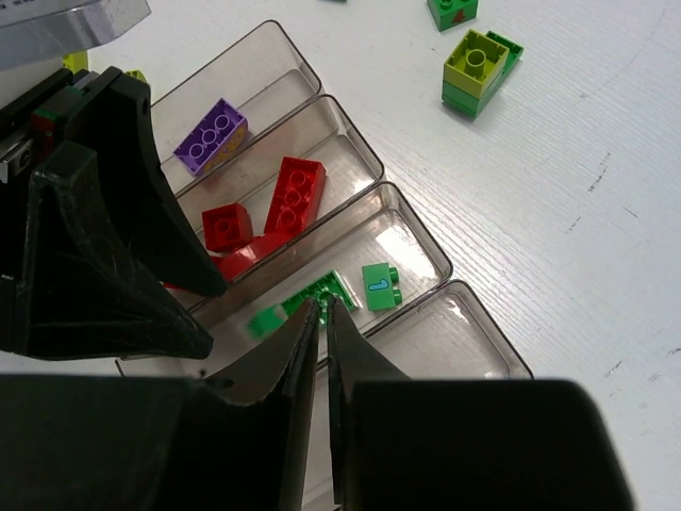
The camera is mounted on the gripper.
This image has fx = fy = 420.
Input: If the image were flipped vertically, which would be further left, the purple lego at [218, 135] or the dark green lego at [327, 286]?
Output: The purple lego
Input: Sweeping your eyes across from the right edge, would the yellow-green brick at [476, 61] be seen after or before the midpoint?
Output: Before
Input: When the purple lego at [218, 135] is pulled away from the yellow-green brick at [476, 61], which side of the purple lego at [218, 135] goes first, right or left?
Output: Left
